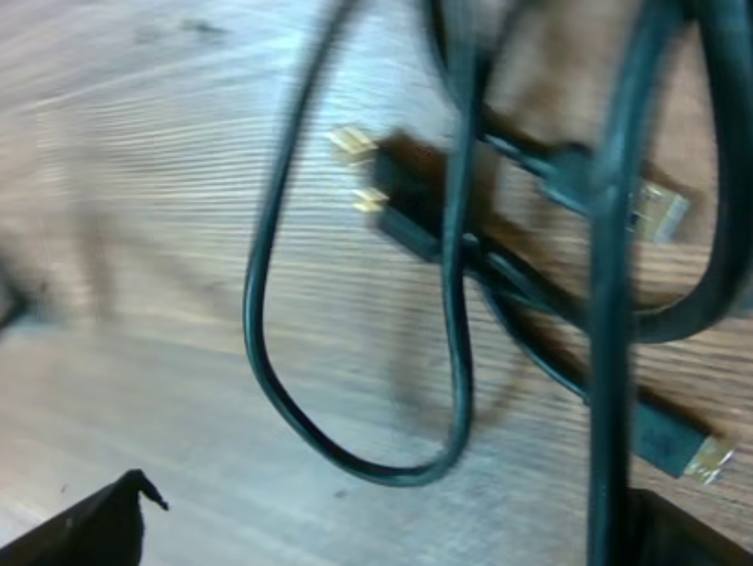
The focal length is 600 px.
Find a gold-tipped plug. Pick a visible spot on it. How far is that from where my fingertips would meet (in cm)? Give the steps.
Where the fingertips would meet: pixel (382, 517), depth: about 9.5 cm
Gold-tipped plug: pixel (717, 447), depth: about 14.3 cm
Ahead = object depth - fingertip depth = 14.3 - 9.5 = 4.8 cm
Right of the fingertips: about 8.1 cm
Down from the fingertips: about 0.1 cm
Straight-line distance = sqrt(ahead^2 + right^2 + down^2) = sqrt(4.8^2 + 8.1^2 + 0.1^2) = 9.4 cm
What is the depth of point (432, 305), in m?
0.18
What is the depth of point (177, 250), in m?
0.24
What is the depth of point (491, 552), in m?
0.19
